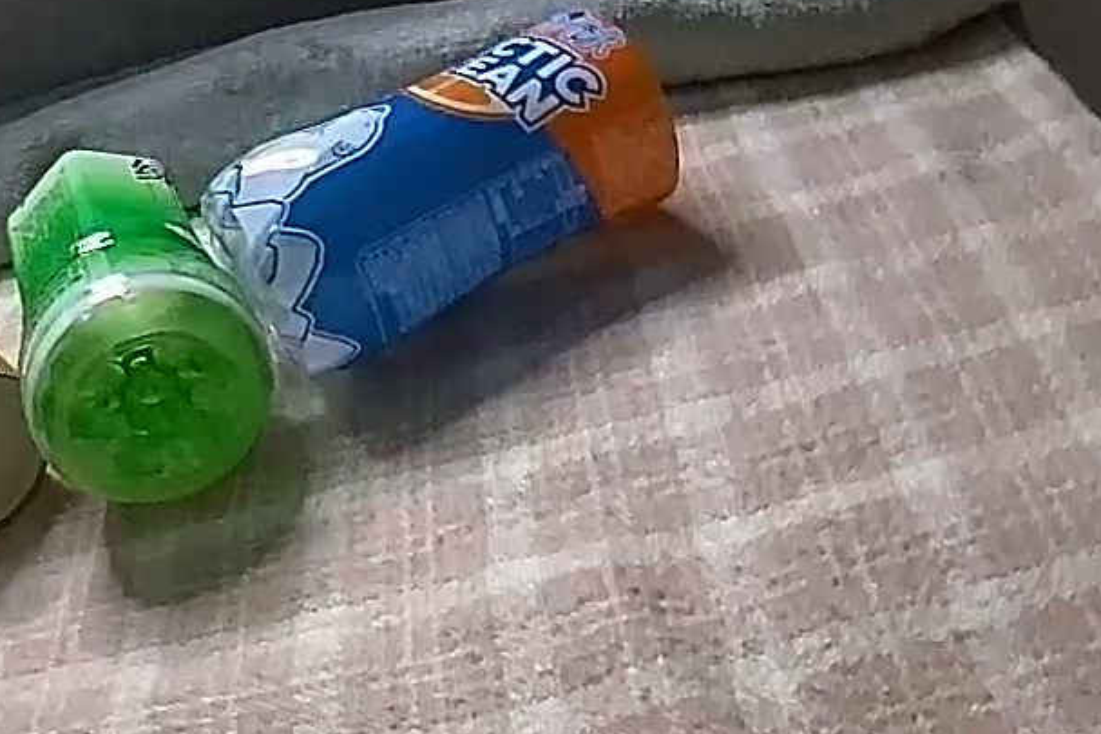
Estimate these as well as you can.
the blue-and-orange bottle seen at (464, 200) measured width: 5.7 centimeters
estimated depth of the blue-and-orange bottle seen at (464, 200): 27.8 centimeters
